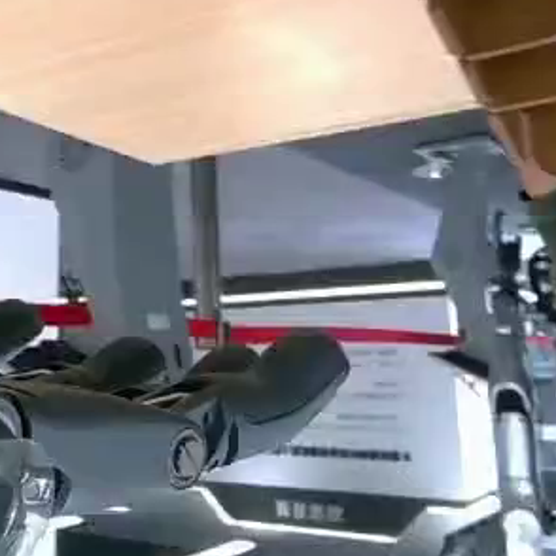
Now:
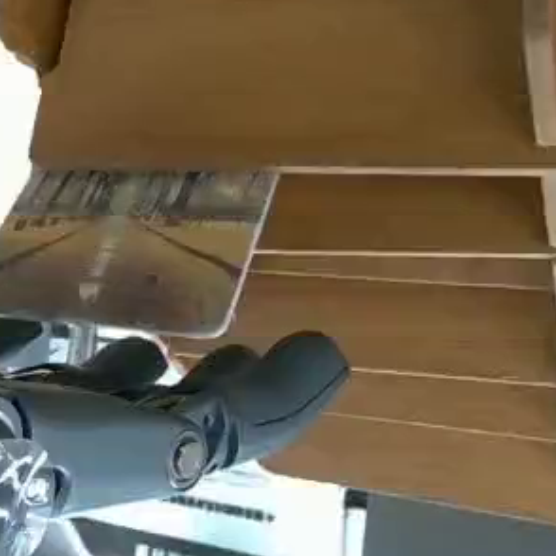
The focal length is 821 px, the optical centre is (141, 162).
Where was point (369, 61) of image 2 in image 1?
out of view
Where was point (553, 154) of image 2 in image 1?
out of view
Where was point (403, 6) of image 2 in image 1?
out of view
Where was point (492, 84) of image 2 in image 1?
out of view
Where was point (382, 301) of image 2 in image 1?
out of view
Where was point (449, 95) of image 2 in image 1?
out of view
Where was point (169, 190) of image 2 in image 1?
out of view
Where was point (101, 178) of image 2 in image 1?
out of view
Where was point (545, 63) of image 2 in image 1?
out of view
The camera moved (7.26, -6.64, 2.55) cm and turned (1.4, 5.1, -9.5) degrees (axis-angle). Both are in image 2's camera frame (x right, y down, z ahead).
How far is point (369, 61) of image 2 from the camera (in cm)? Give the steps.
Same point in image 1: out of view, so can't triangulate
Estimated depth: about 15.3 cm
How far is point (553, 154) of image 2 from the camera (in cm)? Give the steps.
Same point in image 1: out of view, so can't triangulate
Estimated depth: about 13.2 cm
